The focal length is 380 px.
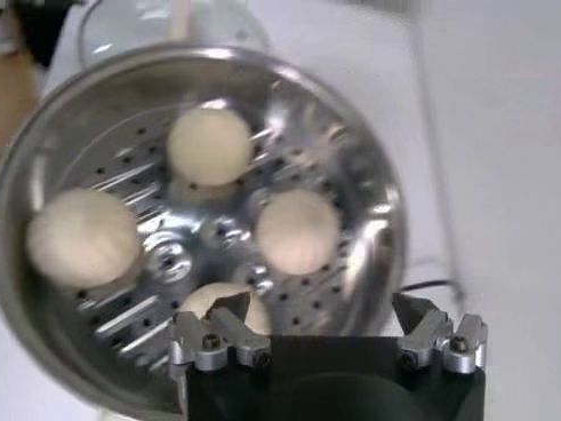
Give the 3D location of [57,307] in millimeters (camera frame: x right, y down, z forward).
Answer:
(-165, 72, 290)

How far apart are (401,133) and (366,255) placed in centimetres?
38.4

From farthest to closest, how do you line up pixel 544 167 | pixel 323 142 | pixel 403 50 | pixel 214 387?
pixel 403 50
pixel 544 167
pixel 323 142
pixel 214 387

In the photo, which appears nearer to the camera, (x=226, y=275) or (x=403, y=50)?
(x=226, y=275)

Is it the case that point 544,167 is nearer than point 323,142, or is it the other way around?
point 323,142

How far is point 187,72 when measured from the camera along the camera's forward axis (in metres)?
0.36

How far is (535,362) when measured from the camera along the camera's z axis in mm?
460

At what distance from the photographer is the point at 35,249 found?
0.28m

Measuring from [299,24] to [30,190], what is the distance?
0.57 meters

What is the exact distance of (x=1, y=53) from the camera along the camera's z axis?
1.41 m

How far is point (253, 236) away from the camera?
350 millimetres

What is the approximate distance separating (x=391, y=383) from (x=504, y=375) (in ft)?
1.40

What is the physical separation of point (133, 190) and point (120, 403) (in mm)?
182

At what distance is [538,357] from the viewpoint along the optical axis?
462 mm

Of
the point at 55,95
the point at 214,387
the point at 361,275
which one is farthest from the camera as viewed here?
the point at 361,275

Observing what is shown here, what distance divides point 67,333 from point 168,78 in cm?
22.7

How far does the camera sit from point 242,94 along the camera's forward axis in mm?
383

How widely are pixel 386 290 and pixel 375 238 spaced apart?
54 millimetres

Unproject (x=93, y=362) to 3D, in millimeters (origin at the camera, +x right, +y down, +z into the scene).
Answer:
(-136, 110, 282)

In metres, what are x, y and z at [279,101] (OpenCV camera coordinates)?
(-0.001, -0.109, 0.380)

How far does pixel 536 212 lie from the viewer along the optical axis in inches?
21.14

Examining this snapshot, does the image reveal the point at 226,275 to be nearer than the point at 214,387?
No

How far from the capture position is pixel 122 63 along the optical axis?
1.029 ft
